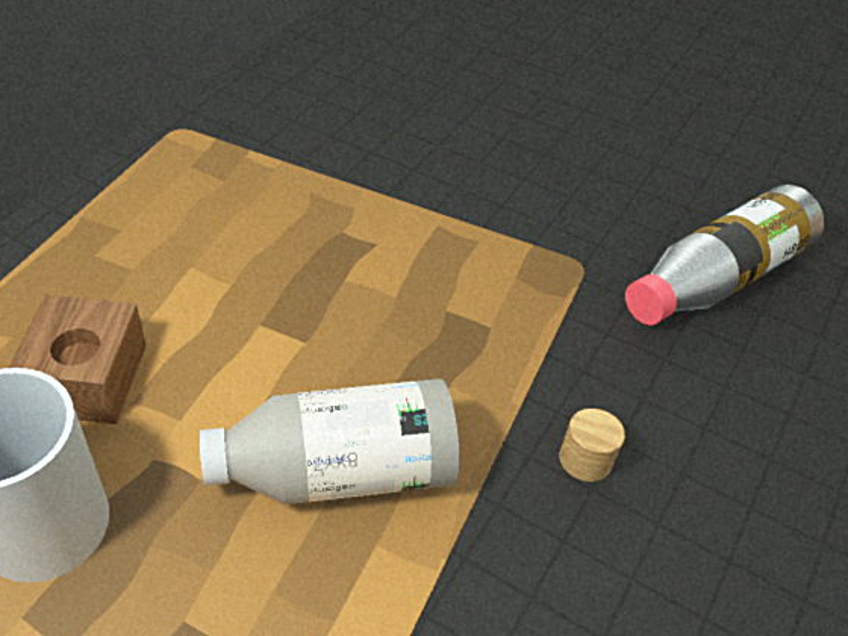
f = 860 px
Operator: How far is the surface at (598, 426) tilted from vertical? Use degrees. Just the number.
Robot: 90
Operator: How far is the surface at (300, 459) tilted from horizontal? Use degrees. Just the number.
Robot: 47
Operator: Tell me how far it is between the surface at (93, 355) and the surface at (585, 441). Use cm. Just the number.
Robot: 29.2
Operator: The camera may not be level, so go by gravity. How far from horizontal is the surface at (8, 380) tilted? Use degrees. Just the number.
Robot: 88
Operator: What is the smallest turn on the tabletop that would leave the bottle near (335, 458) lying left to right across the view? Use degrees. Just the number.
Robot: 12
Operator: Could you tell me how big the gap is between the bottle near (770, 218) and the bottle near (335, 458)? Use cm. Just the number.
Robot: 16.1
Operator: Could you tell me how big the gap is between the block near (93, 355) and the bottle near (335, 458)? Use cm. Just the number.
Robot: 6.4
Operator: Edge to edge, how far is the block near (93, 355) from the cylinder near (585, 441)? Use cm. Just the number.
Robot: 26.4
